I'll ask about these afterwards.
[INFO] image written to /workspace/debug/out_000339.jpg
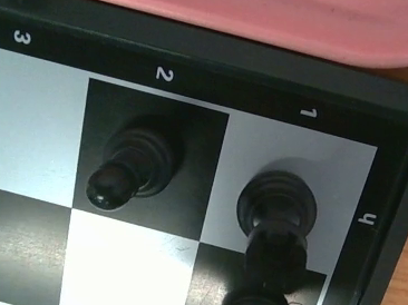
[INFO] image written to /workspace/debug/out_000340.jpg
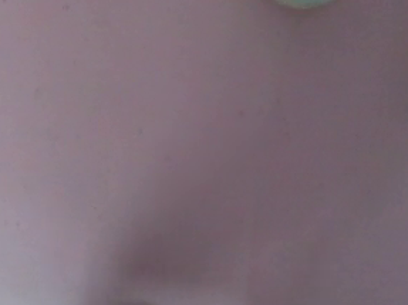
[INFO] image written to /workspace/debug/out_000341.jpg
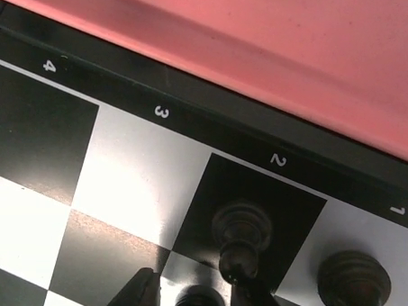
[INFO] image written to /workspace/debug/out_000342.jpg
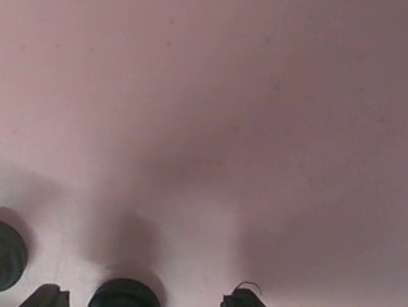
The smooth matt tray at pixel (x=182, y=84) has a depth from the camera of 3.7 in.
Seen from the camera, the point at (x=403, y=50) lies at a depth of 3.5 in.
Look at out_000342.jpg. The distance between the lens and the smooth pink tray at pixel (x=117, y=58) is 3.6 in.
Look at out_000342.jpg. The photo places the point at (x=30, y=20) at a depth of 3.6 in.
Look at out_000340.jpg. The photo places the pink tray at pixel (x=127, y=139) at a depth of 3.7 in.
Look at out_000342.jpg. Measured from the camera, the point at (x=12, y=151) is 3.9 in away.
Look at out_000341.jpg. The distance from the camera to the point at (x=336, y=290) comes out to 3.4 in.
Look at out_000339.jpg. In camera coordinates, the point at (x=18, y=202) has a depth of 4.3 in.
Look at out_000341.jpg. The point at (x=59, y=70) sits 3.6 in from the camera.
